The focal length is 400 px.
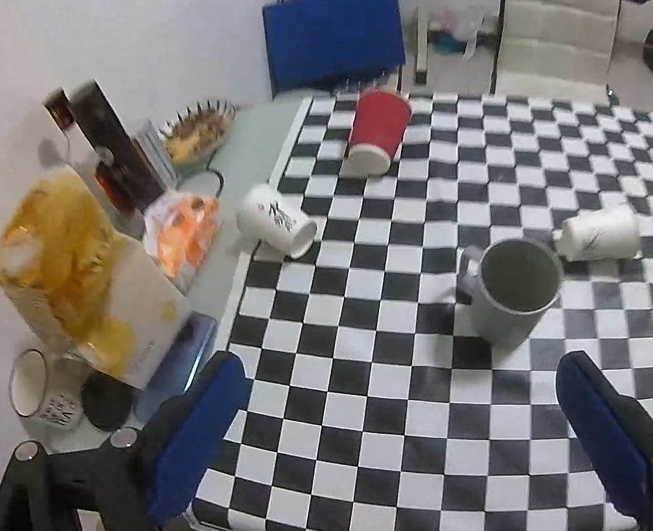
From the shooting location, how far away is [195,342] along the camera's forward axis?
488 mm

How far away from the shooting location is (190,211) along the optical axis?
54.8cm

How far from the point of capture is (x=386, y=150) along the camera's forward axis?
54.0 centimetres

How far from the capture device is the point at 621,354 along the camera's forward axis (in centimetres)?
36.6

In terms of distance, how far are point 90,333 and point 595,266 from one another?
0.62 meters

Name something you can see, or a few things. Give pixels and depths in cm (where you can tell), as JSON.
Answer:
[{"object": "orange packet", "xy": [183, 227], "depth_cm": 53.4}, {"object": "checkered tablecloth", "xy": [396, 415], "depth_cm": 39.9}, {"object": "grey mug", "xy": [513, 295], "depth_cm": 39.6}, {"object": "red paper cup", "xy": [377, 131], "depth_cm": 54.0}, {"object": "enamel mug", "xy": [40, 393]}, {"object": "snack bag", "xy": [66, 279], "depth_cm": 33.0}]

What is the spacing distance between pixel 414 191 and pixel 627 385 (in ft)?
1.27

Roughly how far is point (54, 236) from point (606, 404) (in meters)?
0.39

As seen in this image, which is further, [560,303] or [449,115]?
[449,115]

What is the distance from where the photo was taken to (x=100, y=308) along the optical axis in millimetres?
398

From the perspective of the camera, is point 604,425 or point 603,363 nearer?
point 604,425

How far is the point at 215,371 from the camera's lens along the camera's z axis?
111mm

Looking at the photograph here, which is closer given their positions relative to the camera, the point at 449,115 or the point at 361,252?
the point at 361,252

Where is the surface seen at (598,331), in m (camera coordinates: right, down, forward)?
(0.317, 0.085, 0.388)

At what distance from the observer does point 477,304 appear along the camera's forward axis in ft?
1.24

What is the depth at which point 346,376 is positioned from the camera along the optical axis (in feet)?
1.43

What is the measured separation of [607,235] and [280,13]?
45.98 inches

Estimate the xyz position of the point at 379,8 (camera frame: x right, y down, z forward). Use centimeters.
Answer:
(14.2, -83.0, 108.9)
